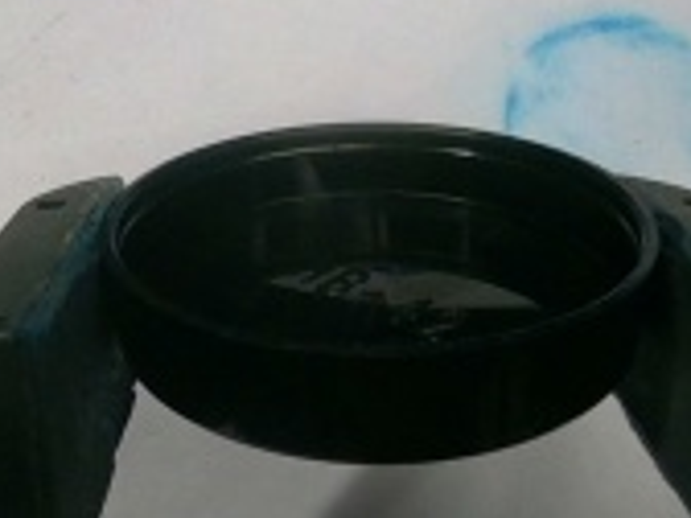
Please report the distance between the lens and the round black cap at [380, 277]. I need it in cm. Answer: I'd say 9.8 cm.
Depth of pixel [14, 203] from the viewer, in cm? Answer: Maybe 16.8 cm.
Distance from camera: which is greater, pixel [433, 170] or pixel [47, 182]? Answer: Looks like pixel [47, 182].
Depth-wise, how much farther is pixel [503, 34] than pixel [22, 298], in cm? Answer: By about 10.6 cm.
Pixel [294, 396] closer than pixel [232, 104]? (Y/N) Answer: Y
